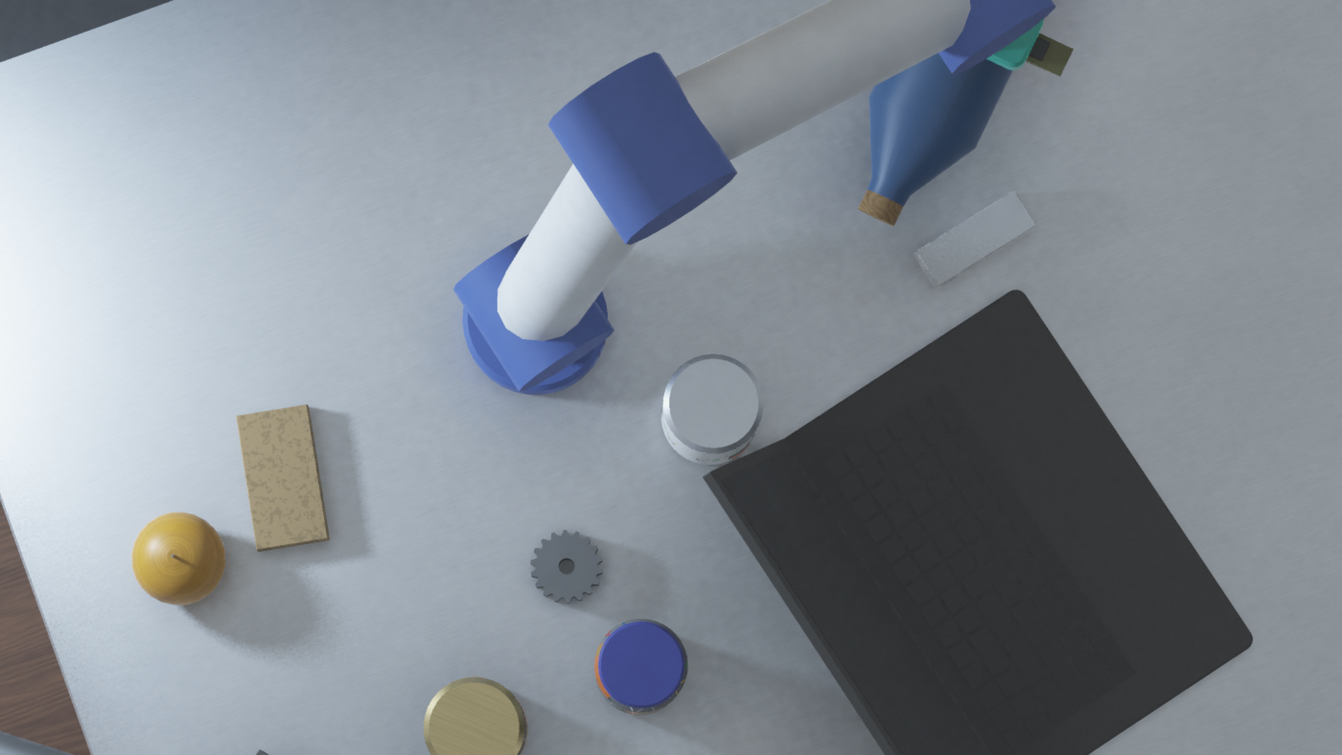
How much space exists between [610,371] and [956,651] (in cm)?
33.9

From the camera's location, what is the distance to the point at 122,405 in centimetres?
300.1

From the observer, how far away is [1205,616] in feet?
9.80

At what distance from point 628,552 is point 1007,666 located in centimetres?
30.0

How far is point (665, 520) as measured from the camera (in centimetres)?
299.9

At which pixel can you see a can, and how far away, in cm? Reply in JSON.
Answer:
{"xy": [711, 409], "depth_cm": 289.8}

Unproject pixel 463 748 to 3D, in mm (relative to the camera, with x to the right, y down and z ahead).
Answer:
(-151, 271, 2869)

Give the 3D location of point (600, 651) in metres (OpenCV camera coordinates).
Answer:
(-0.051, 0.198, 2.841)

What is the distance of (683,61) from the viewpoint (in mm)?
3035

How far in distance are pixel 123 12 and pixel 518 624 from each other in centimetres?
55.7

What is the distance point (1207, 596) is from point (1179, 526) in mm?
57

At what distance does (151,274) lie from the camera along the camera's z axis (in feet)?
9.88

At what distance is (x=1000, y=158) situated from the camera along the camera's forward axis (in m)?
3.03

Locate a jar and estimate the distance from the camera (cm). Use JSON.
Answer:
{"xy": [640, 666], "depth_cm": 283.9}

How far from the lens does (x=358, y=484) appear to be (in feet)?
9.84

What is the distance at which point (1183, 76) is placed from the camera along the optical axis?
3041 millimetres
